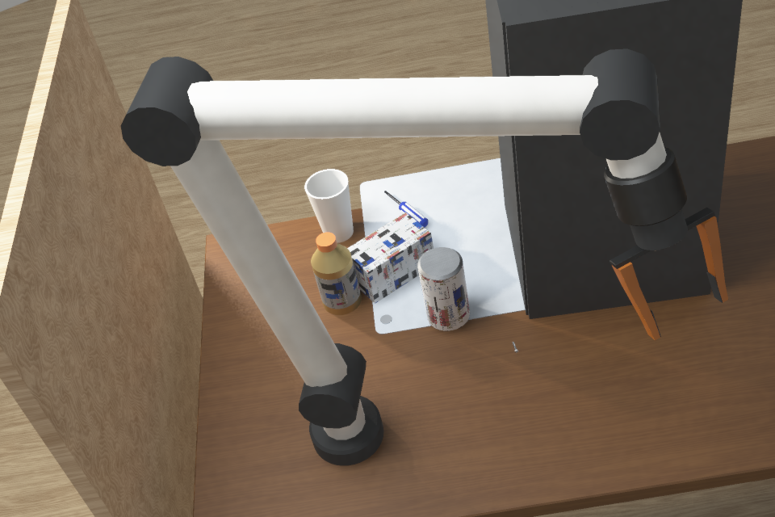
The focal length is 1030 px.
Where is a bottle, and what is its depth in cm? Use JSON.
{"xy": [335, 275], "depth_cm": 155.4}
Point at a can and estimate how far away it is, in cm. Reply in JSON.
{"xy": [444, 288], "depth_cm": 148.8}
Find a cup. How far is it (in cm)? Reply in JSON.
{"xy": [331, 202], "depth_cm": 165.3}
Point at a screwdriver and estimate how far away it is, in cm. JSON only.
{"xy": [410, 211], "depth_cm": 173.1}
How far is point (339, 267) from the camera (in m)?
1.55
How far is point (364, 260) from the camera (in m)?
1.59
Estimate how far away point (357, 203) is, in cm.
301.1
